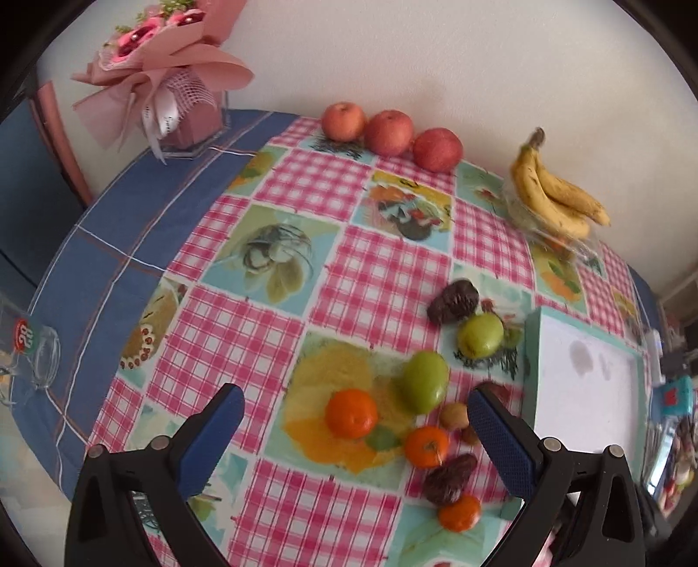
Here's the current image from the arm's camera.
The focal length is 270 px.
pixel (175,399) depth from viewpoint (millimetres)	187
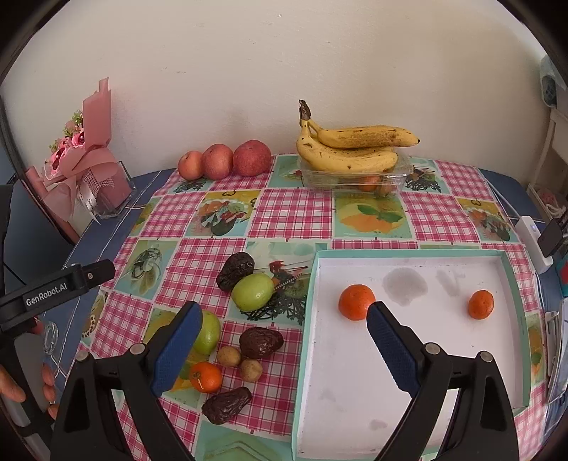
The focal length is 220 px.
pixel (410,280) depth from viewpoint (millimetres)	233
